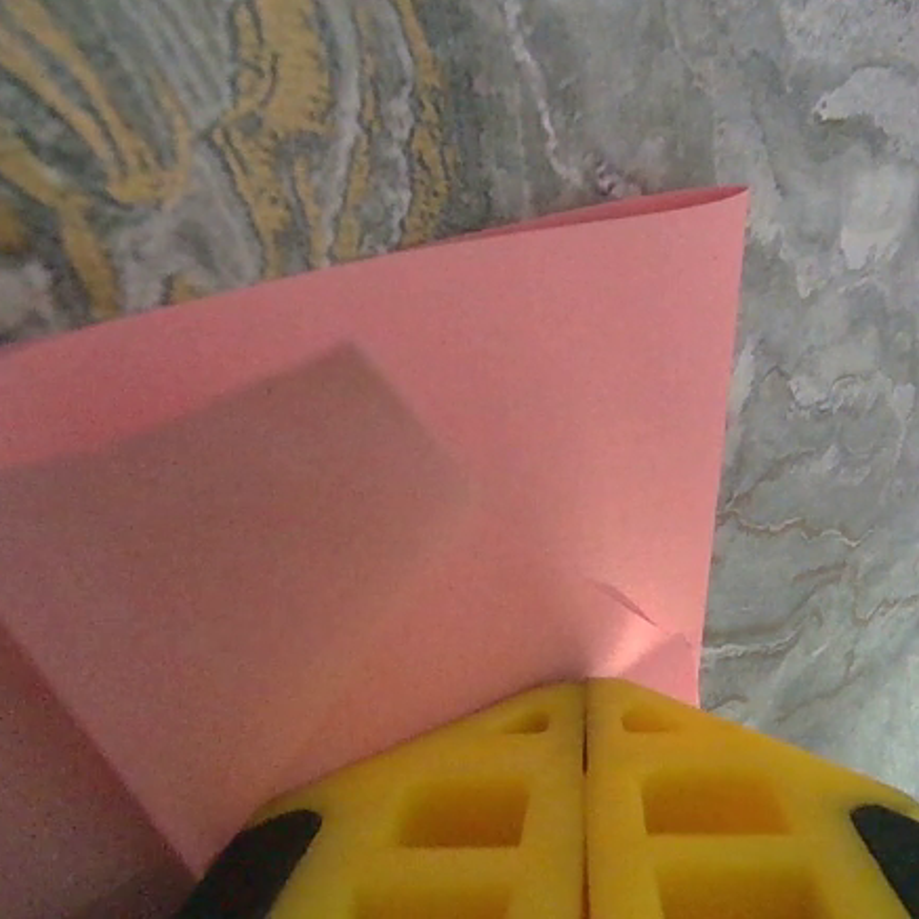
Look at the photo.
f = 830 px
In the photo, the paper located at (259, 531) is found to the left of the gripper.
